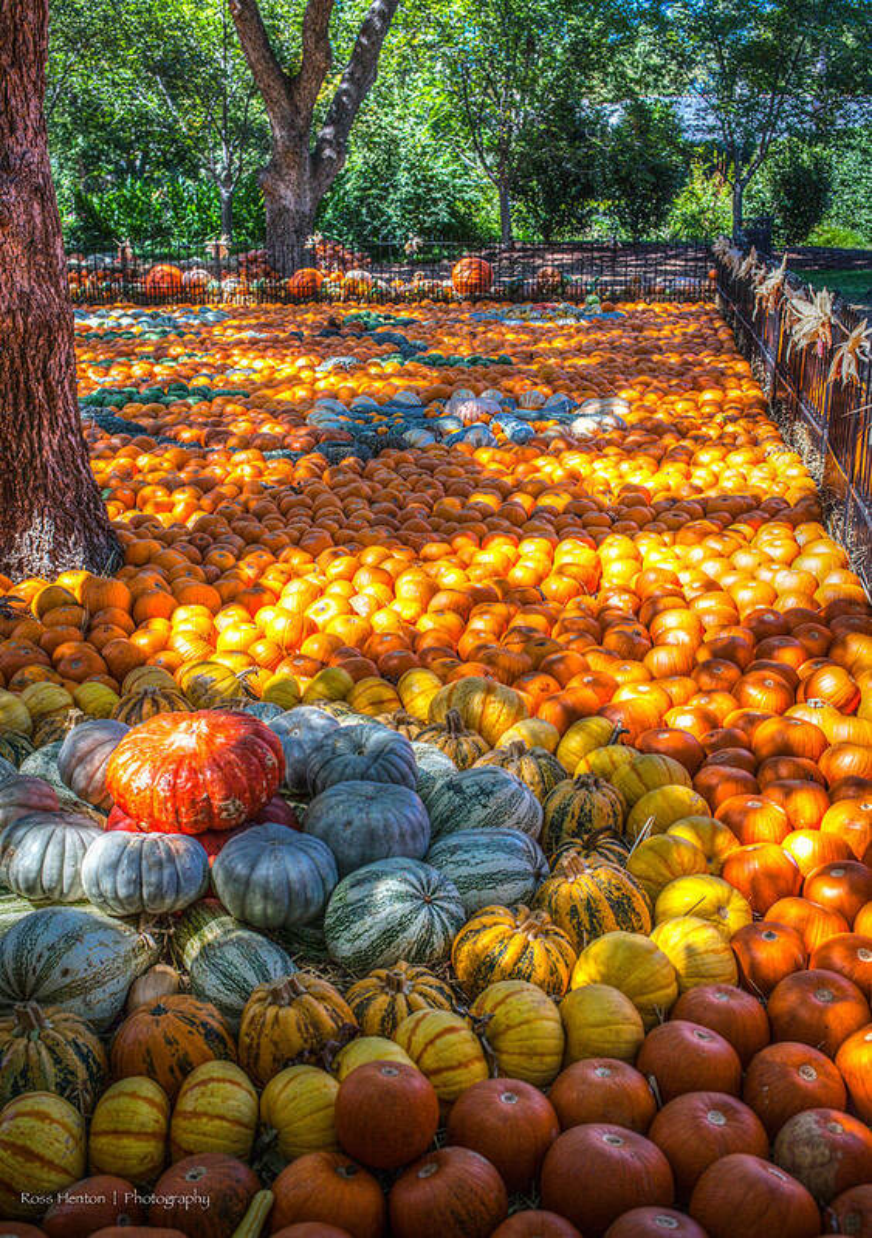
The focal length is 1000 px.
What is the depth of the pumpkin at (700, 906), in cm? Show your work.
Endpoints: (655, 901), (753, 916)
Physical span ≈ 31.1 cm
Span in pixels = √((753 − 655)² + (916 − 901)²) = 99 px
Depth = focal length × physical span / span in pixels = 1000 × 31.1 / 99 = 314.1 cm
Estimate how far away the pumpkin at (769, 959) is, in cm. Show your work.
Endpoints: (761, 920), (761, 997)
Physical span ≈ 22.6 cm
Span in pixels = 997 − 920 = 77 px
Depth = focal length × physical span / span in pixels = 1000 × 22.6 / 77 = 293.5 cm
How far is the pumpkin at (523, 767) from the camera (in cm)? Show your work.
Endpoints: (491, 750), (556, 786)
Physical span ≈ 29.1 cm
Span in pixels = √((556 − 491)² + (786 − 750)²) = 74 px
Depth = focal length × physical span / span in pixels = 1000 × 29.1 / 74 = 393.2 cm
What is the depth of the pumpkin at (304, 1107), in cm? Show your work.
Endpoints: (298, 1065), (298, 1158)
Physical span ≈ 22.2 cm
Span in pixels = 1158 − 1065 = 93 px
Depth = focal length × physical span / span in pixels = 1000 × 22.2 / 93 = 238.7 cm
